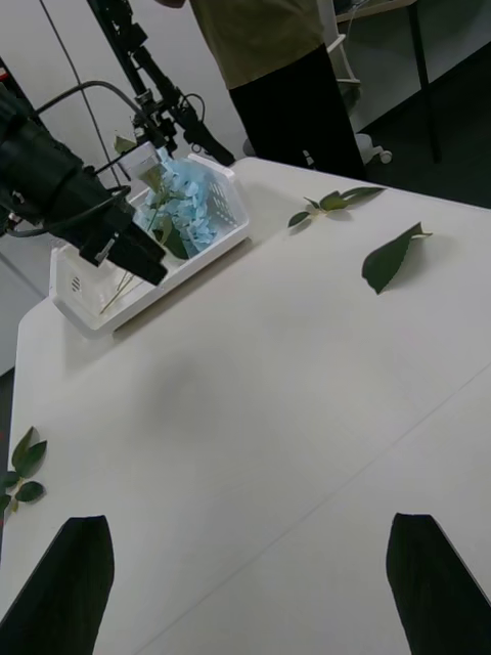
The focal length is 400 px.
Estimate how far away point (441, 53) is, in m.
2.434
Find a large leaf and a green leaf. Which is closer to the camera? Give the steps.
Large leaf: at (30, 463), depth: about 56.1 cm
Green leaf: at (383, 264), depth: about 49.1 cm
Compare the depths: 49.1 < 56.1
Closer: green leaf
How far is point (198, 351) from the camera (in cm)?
56.7
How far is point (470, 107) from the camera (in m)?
2.192
